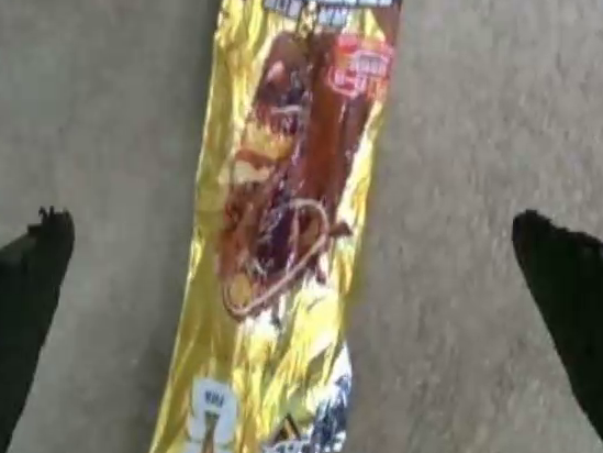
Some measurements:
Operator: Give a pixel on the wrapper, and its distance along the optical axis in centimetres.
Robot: (289, 209), 20.0 cm
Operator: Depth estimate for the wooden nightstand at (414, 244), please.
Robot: I can't answer that: there isn't a wooden nightstand in the photo.
